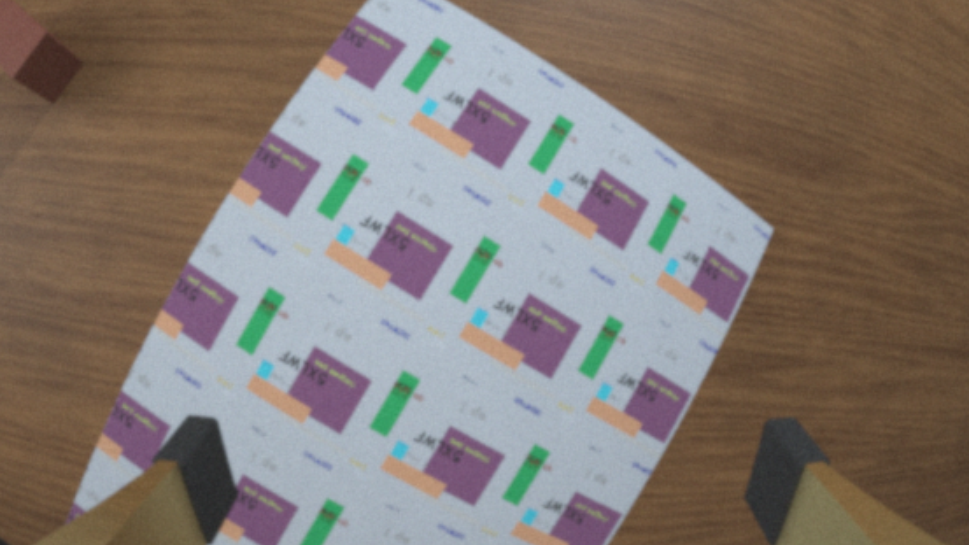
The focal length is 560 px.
How far forward is the block at pixel x=27, y=49, measured from the fingertips along where the gripper points?
90 millimetres
What's the offset between my fingertips and the spot at x=463, y=39, per axis of my own frame?
12 millimetres to the left; 91 millimetres up; 157 millimetres forward
Teleop check — nudging the hand 160 millimetres forward, would it still be short of the sheet of paper at pixel x=430, y=354?
no
What is the fingertip distance to the spot at x=14, y=92?
263 millimetres
